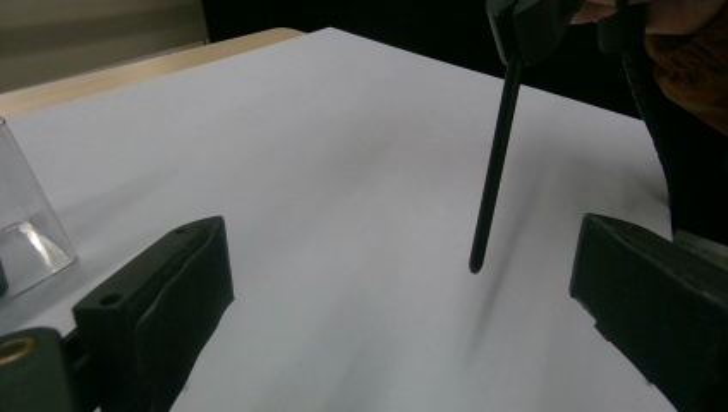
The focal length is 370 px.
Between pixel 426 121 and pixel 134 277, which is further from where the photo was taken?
pixel 426 121

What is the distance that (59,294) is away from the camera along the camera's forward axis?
0.190m

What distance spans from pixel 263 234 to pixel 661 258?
21.0cm

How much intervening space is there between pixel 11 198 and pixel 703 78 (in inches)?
14.48

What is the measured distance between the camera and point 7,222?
0.547ft

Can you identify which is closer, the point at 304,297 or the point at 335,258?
the point at 304,297

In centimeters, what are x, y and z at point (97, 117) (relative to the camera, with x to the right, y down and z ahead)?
(-23.3, -7.7, 32.2)

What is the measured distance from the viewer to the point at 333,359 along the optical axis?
0.594ft

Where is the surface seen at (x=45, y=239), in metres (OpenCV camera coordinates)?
(-0.159, 0.017, 0.184)

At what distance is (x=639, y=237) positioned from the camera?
0.074 meters

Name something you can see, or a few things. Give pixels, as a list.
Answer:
- pen (493,162)

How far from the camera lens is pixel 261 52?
1.615 ft

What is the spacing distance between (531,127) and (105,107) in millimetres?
428

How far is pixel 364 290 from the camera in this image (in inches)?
8.46

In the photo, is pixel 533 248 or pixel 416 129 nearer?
pixel 533 248

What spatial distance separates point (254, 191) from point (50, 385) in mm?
233

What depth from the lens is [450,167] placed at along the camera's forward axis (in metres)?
0.328

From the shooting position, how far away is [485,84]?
19.35 inches
